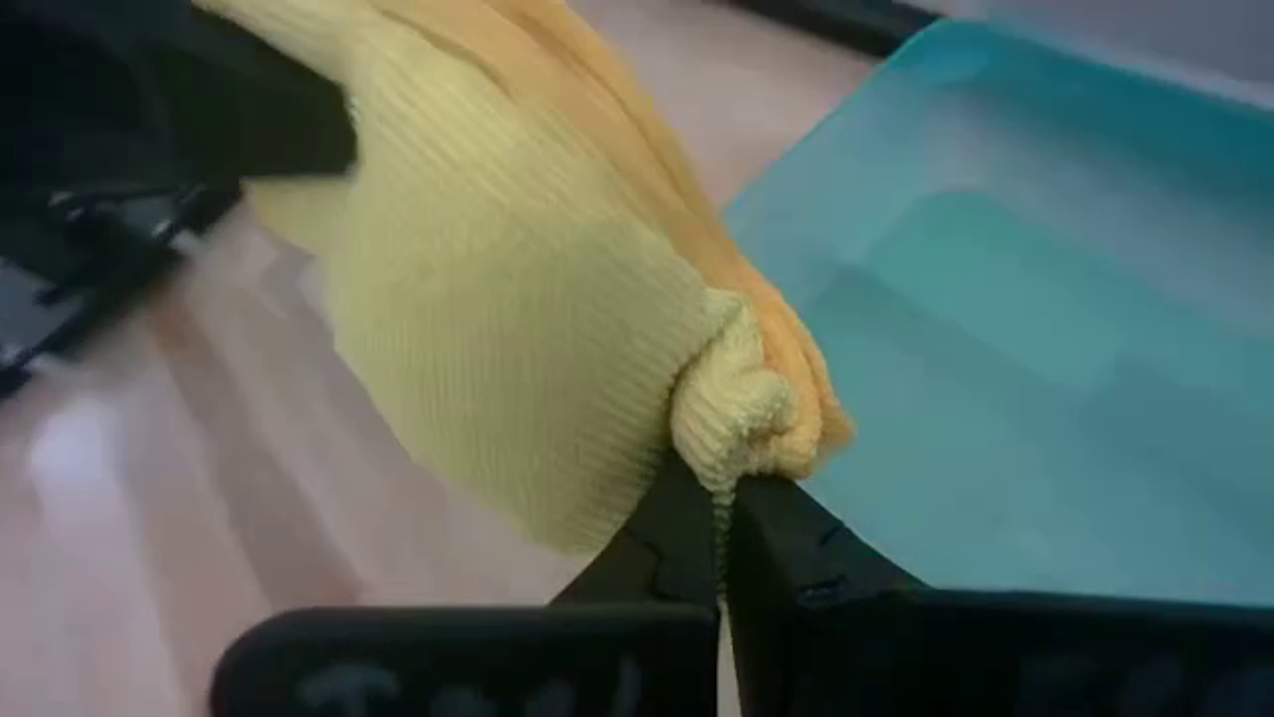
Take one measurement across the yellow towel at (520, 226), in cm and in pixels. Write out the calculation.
Actual span ≈ 7.5 cm
Endpoints: (338, 350), (666, 128)
Apparent span = √((666 - 338)² + (350 - 128)²) = 396 px
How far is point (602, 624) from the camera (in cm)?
3.5
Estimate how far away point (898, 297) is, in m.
0.237
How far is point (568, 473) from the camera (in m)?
0.117
